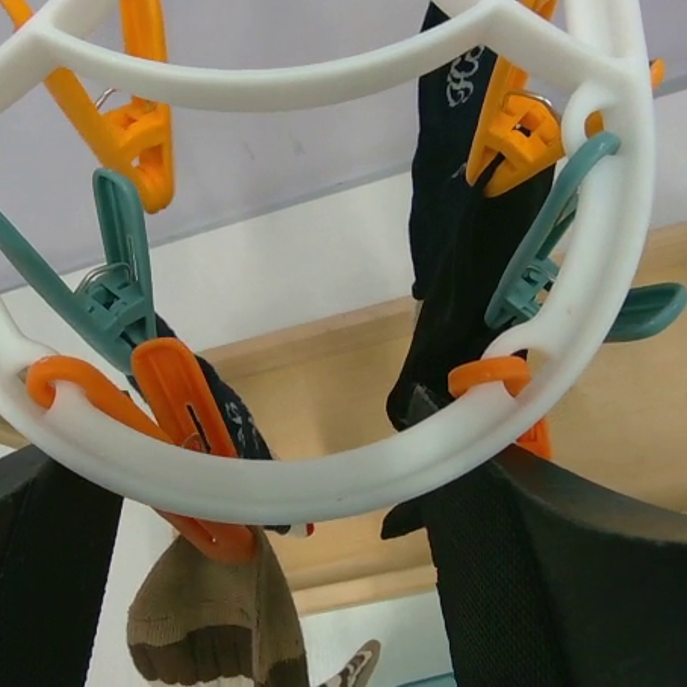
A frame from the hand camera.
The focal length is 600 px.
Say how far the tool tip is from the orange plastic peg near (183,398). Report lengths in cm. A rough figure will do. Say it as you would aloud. five centimetres
